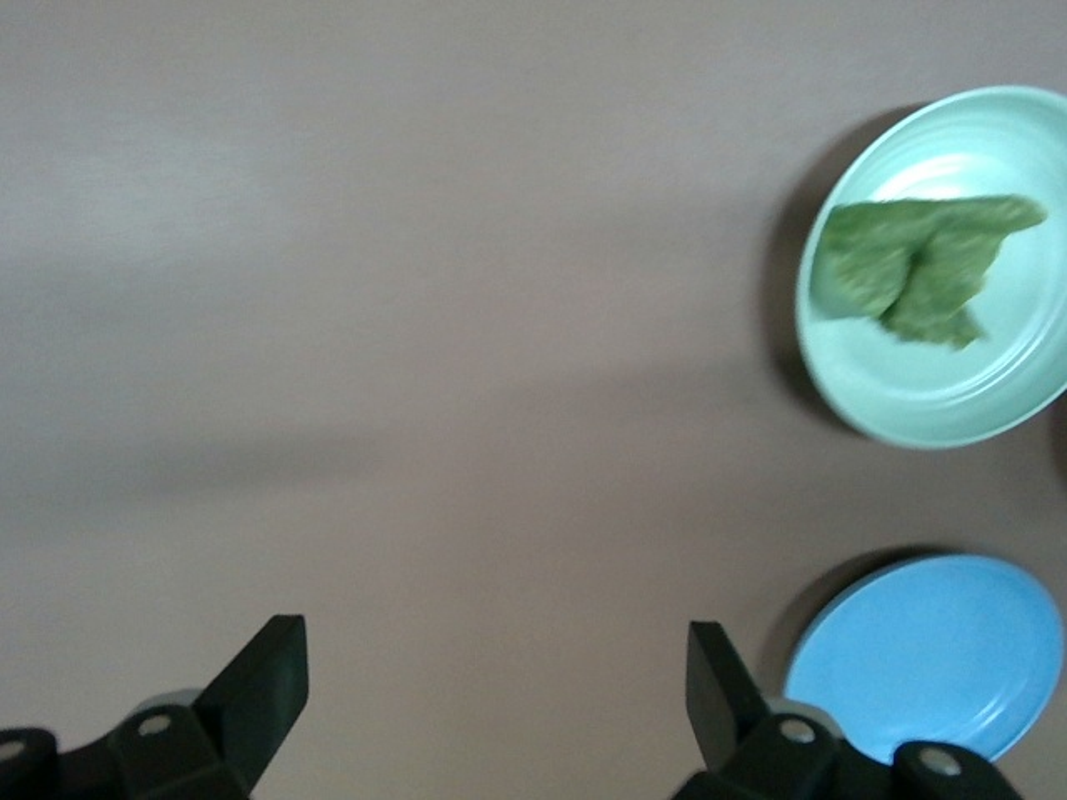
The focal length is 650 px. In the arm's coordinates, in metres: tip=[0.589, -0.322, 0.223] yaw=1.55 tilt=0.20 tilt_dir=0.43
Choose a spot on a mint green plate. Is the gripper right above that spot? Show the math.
Mint green plate: at (1001, 409)
Going straight down, the gripper lands at: (486, 410)
Gap right in the image ~ 0.314 m
Gap up in the image ~ -0.007 m
Image right, in the arm's axes = (cos(yaw), sin(yaw)) = (cos(1.55), sin(1.55)) = (0.021, 1.000)
Image up, in the arm's axes = (-sin(yaw), cos(yaw)) = (-1.000, 0.021)
Move = gap right * image right + gap up * image up = 0.314 * (0.021, 1.000) + (-0.007) * (-1.000, 0.021) = (0.014, 0.314) m
Goal = tip + move = (0.589, -0.322) + (0.014, 0.314) = (0.603, -0.008) m
Length of the move = sqrt(0.014**2 + 0.314**2) = 0.314 m
Lined up (within 0.02 m)? 0.314 >= 0.02, so no
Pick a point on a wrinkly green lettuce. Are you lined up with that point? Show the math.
Wrinkly green lettuce: at (921, 269)
Going straight down, the gripper lands at: (486, 410)
Gap right in the image ~ 0.248 m
Gap up in the image ~ 0.078 m
Image right, in the arm's axes = (cos(yaw), sin(yaw)) = (cos(1.55), sin(1.55)) = (0.021, 1.000)
Image up, in the arm's axes = (-sin(yaw), cos(yaw)) = (-1.000, 0.021)
Move = gap right * image right + gap up * image up = 0.248 * (0.021, 1.000) + 0.078 * (-1.000, 0.021) = (-0.073, 0.250) m
Goal = tip + move = (0.589, -0.322) + (-0.073, 0.250) = (0.516, -0.072) m
Length of the move = sqrt((-0.073)**2 + 0.250**2) = 0.260 m
Lined up (within 0.02 m)? 0.260 >= 0.02, so no
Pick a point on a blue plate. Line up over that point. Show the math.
Blue plate: at (932, 659)
Going straight down, the gripper lands at: (486, 410)
Gap right in the image ~ 0.308 m
Gap up in the image ~ -0.196 m
Image right, in the arm's axes = (cos(yaw), sin(yaw)) = (cos(1.55), sin(1.55)) = (0.021, 1.000)
Image up, in the arm's axes = (-sin(yaw), cos(yaw)) = (-1.000, 0.021)
Move = gap right * image right + gap up * image up = 0.308 * (0.021, 1.000) + (-0.196) * (-1.000, 0.021) = (0.202, 0.304) m
Goal = tip + move = (0.589, -0.322) + (0.202, 0.304) = (0.791, -0.018) m
Length of the move = sqrt(0.202**2 + 0.304**2) = 0.365 m
Lined up before moving (within 0.02 m)? 0.365 >= 0.02, so no
